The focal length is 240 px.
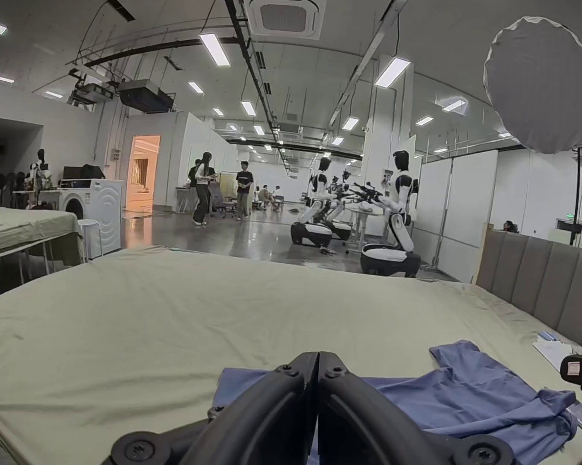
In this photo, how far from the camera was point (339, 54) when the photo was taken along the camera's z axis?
5.738m

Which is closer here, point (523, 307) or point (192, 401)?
point (192, 401)

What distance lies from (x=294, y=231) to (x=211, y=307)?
11.682 feet

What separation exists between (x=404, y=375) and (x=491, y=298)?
0.874 m

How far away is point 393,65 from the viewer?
3.401 metres

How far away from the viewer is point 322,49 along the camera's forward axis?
574.4 cm

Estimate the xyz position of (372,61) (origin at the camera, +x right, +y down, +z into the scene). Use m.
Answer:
(2.197, -5.074, 5.750)

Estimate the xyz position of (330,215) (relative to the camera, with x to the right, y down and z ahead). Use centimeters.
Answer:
(88.7, -39.1, 548.9)

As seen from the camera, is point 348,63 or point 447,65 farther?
point 348,63

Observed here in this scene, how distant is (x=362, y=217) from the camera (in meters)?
4.569

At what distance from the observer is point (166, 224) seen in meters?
5.203

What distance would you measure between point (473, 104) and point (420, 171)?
5137 mm

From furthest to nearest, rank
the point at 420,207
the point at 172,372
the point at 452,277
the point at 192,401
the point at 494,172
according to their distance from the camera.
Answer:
the point at 420,207 > the point at 452,277 > the point at 494,172 > the point at 172,372 > the point at 192,401

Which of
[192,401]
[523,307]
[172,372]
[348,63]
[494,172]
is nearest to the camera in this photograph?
[192,401]

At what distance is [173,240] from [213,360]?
3729 millimetres

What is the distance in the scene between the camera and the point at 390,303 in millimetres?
808

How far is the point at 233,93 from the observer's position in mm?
7782

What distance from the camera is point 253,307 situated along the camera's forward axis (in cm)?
67.3

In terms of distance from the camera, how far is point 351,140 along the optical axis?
807.3 centimetres

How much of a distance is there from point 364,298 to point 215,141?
8.619m

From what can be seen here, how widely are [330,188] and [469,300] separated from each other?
11.555ft

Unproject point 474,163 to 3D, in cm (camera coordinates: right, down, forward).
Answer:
(238.0, -97.9, 252.0)

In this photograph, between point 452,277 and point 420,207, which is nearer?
point 452,277
